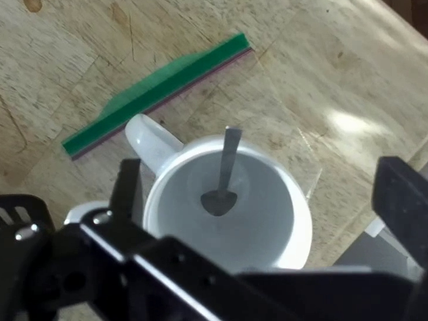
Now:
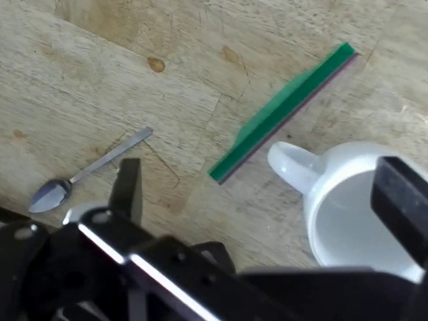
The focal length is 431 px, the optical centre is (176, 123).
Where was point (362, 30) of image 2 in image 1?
[260, 25]
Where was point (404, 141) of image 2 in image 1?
[278, 154]
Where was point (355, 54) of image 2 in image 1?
[249, 49]
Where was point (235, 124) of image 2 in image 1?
[106, 94]
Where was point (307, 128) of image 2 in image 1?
[182, 117]
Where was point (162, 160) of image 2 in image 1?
[11, 117]
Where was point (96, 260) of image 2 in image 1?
on the gripper
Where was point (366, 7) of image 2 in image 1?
[270, 2]
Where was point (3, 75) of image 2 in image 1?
out of view
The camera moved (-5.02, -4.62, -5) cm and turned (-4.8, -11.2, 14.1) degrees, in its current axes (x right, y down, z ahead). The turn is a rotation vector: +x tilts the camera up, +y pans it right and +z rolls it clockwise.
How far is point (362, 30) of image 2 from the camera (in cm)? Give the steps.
Match in image 1: (260, 25)
Lens distortion: small
Corrected for the turn = (260, 25) rotated by (4.8, 11.2, -14.1) degrees = (321, -50)
Shift in y = -50 − 30 = -80 px
Pixels from centre = -50 − 123 = -173 px
Depth = (focal length × move down − pixels from centre × move ahead) / shift = (431 × (-4.62) − (-173) × (-5)) / (-80) = (-1991.22 − 865) / (-80) = -2856.22 / (-80) = 35.7 cm
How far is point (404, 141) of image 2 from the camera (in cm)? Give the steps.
Match in image 1: (278, 154)
Lens distortion: small
Corrected for the turn = (278, 154) rotated by (4.8, 11.2, -14.1) degrees = (372, 81)
Shift in y = 81 − 141 = -60 px
Pixels from centre = 81 − 123 = -42 px
Depth = (focal length × move down − pixels from centre × move ahead) / shift = (431 × (-4.62) − (-42) × (-5)) / (-60) = (-1991.22 − 210) / (-60) = -2201.22 / (-60) = 36.7 cm
